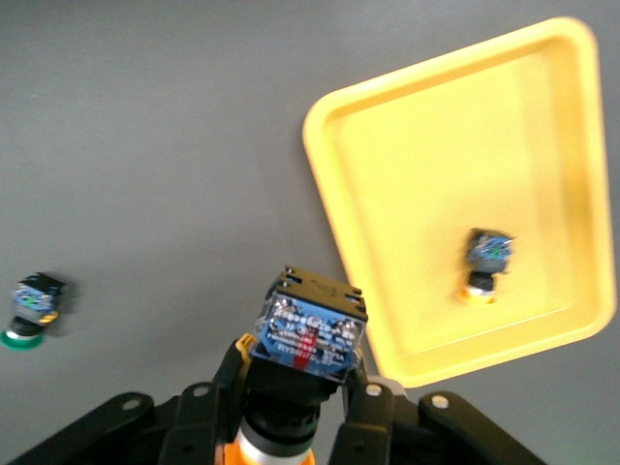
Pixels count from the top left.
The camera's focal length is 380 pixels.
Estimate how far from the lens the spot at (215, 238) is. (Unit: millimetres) Estimated at 399 millimetres.
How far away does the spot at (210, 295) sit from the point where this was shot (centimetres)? 42.0 centimetres from the camera.
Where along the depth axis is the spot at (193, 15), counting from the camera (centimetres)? The spot at (193, 15) sits about 33.3 centimetres away.
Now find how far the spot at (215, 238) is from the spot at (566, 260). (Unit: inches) Estimated: 15.2 inches.
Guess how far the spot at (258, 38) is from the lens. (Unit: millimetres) Approximately 340 millimetres.
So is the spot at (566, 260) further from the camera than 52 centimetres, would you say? No
